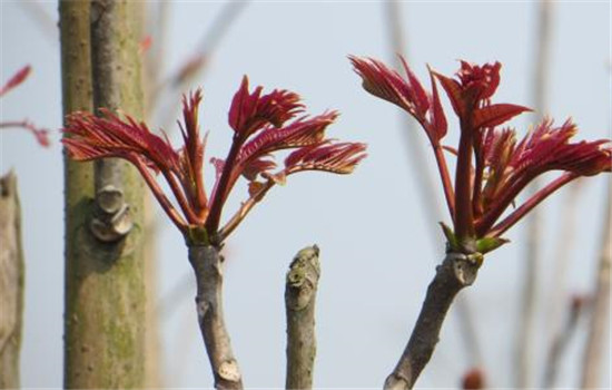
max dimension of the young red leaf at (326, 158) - 4 cm
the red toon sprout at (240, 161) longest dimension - 14 cm
